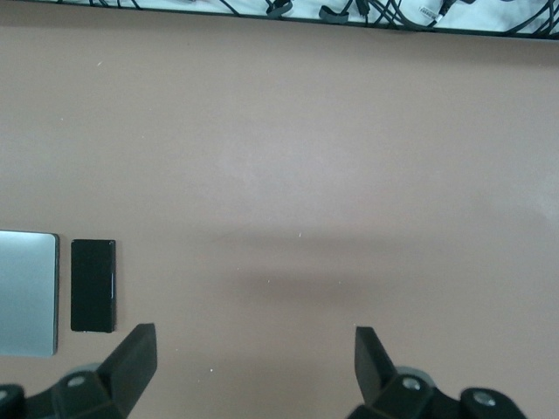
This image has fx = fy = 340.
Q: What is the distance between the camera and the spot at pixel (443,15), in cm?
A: It's 53 cm away.
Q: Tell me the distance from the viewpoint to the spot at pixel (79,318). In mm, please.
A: Maybe 570 mm.
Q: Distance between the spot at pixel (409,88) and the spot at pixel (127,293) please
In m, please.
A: ~0.58 m
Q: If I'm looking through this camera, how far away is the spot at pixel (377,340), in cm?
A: I'd say 13 cm.
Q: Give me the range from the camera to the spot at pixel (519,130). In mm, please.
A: I'd say 549 mm.
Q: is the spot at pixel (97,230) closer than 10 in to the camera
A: No.
